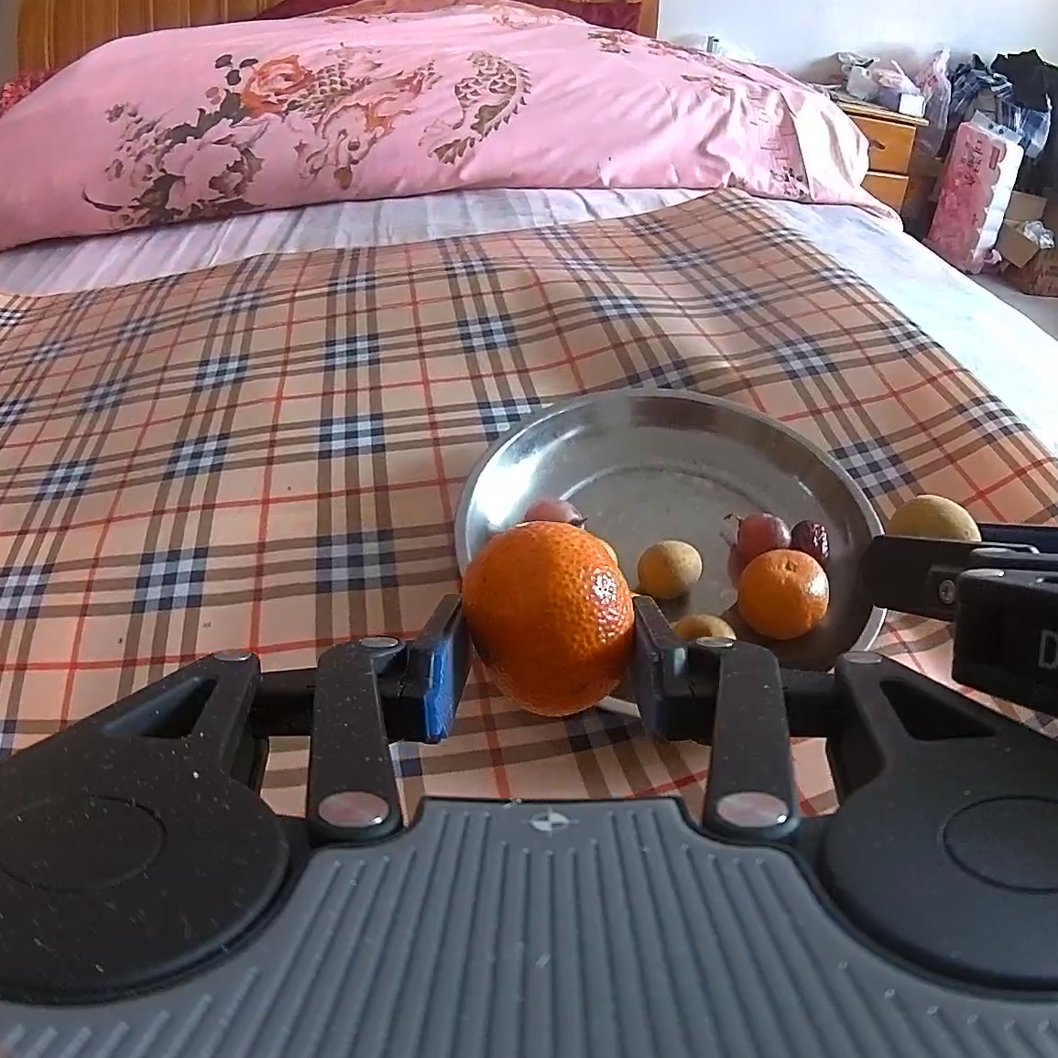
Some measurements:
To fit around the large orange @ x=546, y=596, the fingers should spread three centimetres.
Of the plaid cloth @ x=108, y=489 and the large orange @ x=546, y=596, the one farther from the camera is the plaid cloth.
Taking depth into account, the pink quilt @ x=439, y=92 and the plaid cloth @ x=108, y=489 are sixty-seven centimetres apart.
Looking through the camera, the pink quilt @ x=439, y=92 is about seventy-nine centimetres away.
